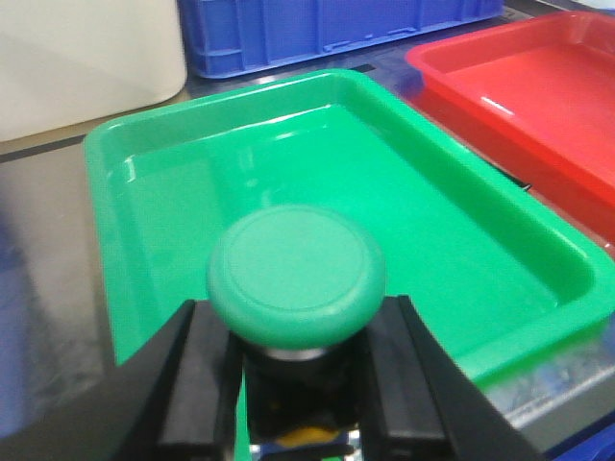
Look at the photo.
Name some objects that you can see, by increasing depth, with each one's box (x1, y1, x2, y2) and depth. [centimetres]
green plastic tray: [86, 70, 615, 381], 28.8 cm
white plastic container: [0, 0, 186, 141], 42.4 cm
red plastic tray: [406, 12, 615, 248], 46.3 cm
blue plastic crate: [179, 0, 504, 78], 50.2 cm

